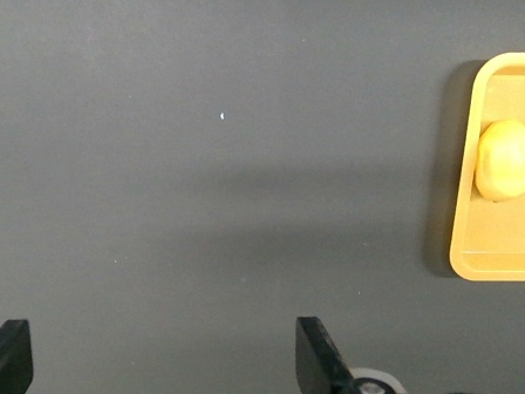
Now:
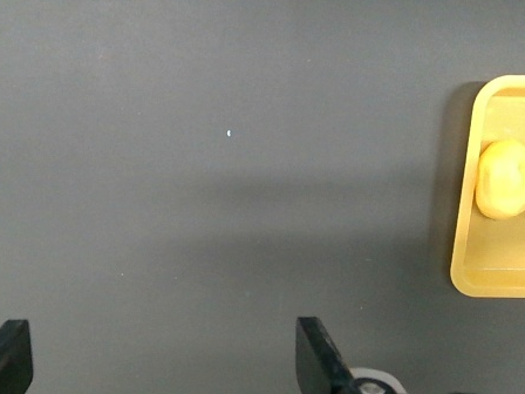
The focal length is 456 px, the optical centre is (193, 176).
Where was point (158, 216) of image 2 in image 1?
[151, 201]
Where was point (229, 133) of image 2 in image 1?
[222, 115]
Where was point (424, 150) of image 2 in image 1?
[423, 131]
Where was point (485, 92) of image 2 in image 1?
[486, 70]
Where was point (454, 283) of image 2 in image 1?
[453, 267]
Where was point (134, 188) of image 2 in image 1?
[126, 173]
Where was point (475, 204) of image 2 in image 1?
[474, 186]
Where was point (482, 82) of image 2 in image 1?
[482, 61]
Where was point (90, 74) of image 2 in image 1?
[79, 56]
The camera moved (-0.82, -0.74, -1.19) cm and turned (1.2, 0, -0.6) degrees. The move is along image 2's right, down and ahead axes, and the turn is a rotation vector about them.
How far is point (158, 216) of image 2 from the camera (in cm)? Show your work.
In image 1: (151, 201)
Lens distortion: small
Corrected for the turn = (151, 201) rotated by (-1.2, 0, 0.6) degrees = (151, 210)
Disparity in x = 151 − 158 = -7 px, too small to triangulate
Depth by eye ≈ 55.2 cm
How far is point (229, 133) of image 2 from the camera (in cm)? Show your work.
In image 1: (222, 115)
Lens distortion: small
Corrected for the turn = (222, 115) rotated by (-1.2, 0, 0.6) degrees = (223, 125)
Disparity in y = 125 − 133 = -8 px, too small to triangulate
Depth by eye ≈ 53.1 cm
